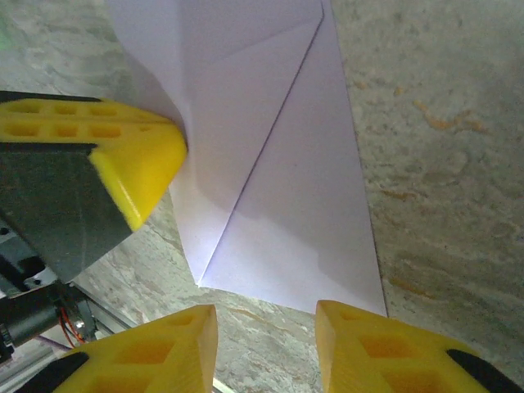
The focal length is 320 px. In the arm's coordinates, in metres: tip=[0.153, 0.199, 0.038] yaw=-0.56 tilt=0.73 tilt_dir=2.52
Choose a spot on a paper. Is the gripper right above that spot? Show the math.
Paper: pixel (272, 214)
Spot straight below the gripper: (317, 274)
Offset right in the picture ≈ -0.020 m
Offset up in the picture ≈ 0.018 m
Picture right, in the arm's axes = (cos(yaw), sin(yaw)) = (cos(-0.56), sin(-0.56)) = (0.847, -0.531)
Picture up, in the arm's axes = (-sin(yaw), cos(yaw)) = (0.531, 0.847)
Move = offset right × picture right + offset up × picture up = -0.020 × (0.847, -0.531) + 0.018 × (0.531, 0.847) = (-0.007, 0.026) m
Goal = tip + move = (0.153, 0.199) + (-0.007, 0.026) = (0.146, 0.225) m
Length of the move = √((-0.007)² + 0.026²) = 0.027 m
Lined up (within 0.02 m)? 0.027 ≥ 0.02, so no
